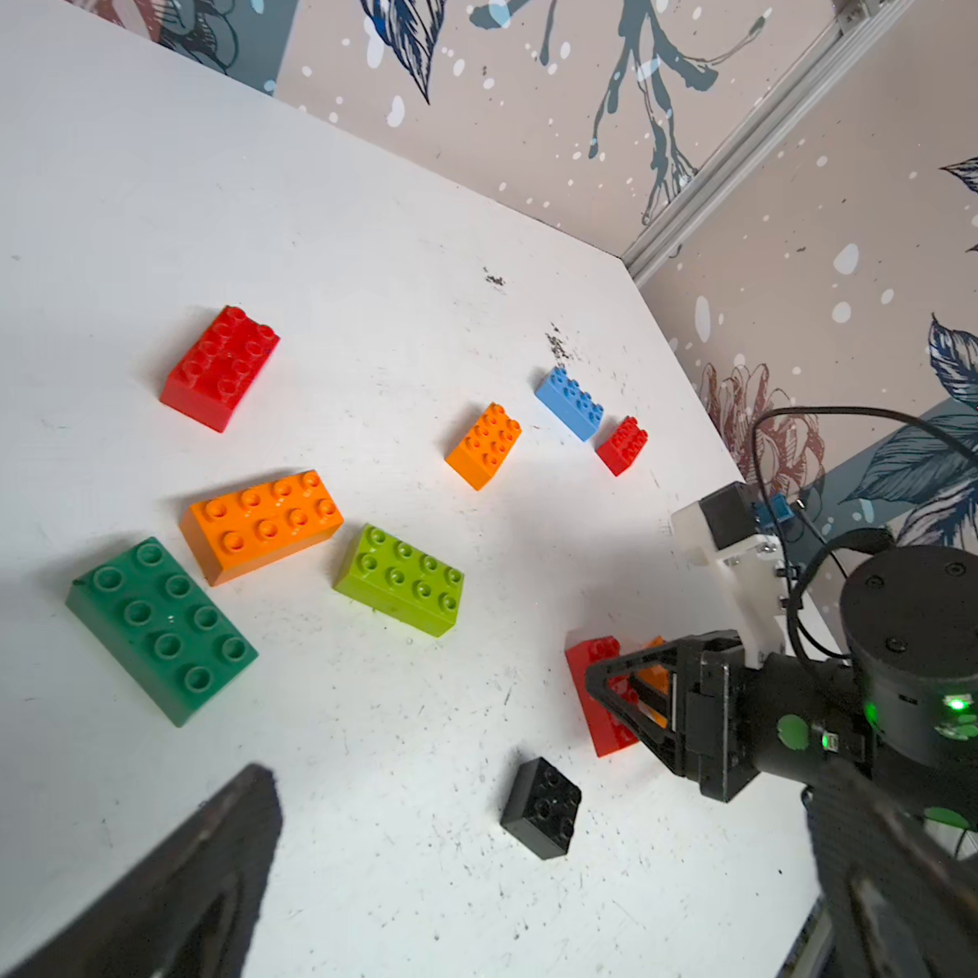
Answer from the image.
1. To set a cup down as far from the orange brick at column 259, row 524 as possible, which side of the image should it go on, right or left?
right
2. If the items were numbered upward starting from the bottom of the picture, which of the small black square brick at column 543, row 801 or the orange brick at column 259, row 524 gets the smaller number?
the small black square brick
3. If the photo is flipped horizontally, on which side of the small black square brick at column 543, row 801 would the lime brick at column 395, row 579 appear: right or left?
right
4. Sorting the small black square brick at column 543, row 801 and the dark green brick at column 138, row 599 by pixel x in descending order, which comes first, the dark green brick at column 138, row 599 or the small black square brick at column 543, row 801?
the small black square brick
5. A vertical line sweeps across the photo from right to left. Which does it reach last, the lime brick at column 395, row 579 or the dark green brick at column 138, row 599?
the dark green brick
6. When a scanner sweeps this picture from top to bottom, does it reach the dark green brick at column 138, row 599 later than the small black square brick at column 543, row 801?
no
